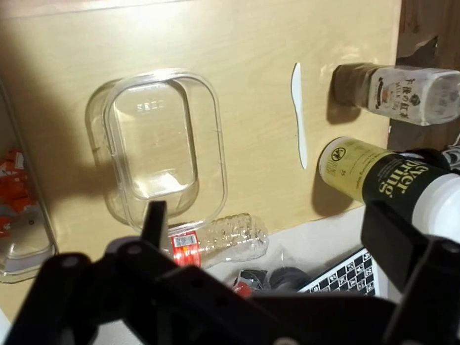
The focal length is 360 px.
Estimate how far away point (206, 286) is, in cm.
9.0
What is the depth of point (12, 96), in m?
0.413
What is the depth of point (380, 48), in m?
0.544
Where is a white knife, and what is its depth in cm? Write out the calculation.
Pixel: (297, 95)
Endpoints: (294, 66), (302, 166)
Size in pixels = sqrt((302 - 294)^2 + (166 - 66)^2) = 100 px
Actual size ≈ 15.4 cm
Depth = focal length * actual size / size in pixels = 360 * 15.4 / 100 = 55.4 cm
